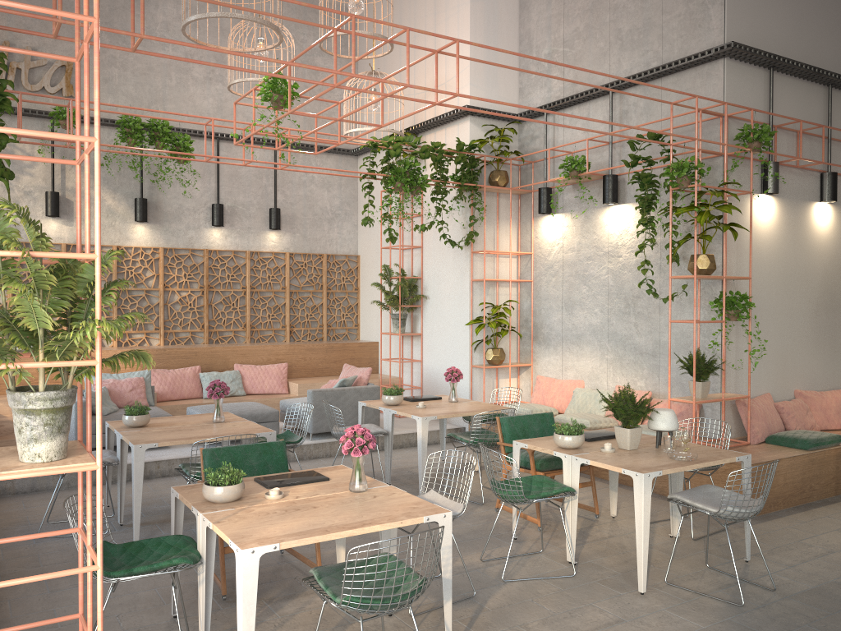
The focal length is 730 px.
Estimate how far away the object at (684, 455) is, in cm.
538.7
